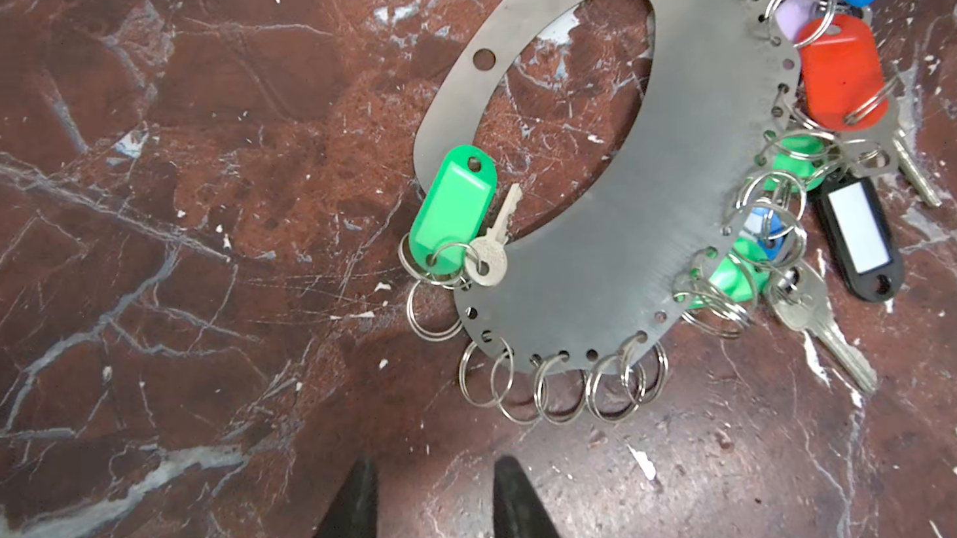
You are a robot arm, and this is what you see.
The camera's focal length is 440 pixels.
Operator: To approach the red-orange key at pixel (841, 68) from its side facing away from the gripper, should you come in from the left or right, in the camera's view?
Robot: Right
Operator: Suppose a hand passes sideways just in front of the lens, blocking the green-tagged key at pixel (457, 201) later than the red-orange key at pixel (841, 68). From which side, right or left, did it enter?
Robot: Right
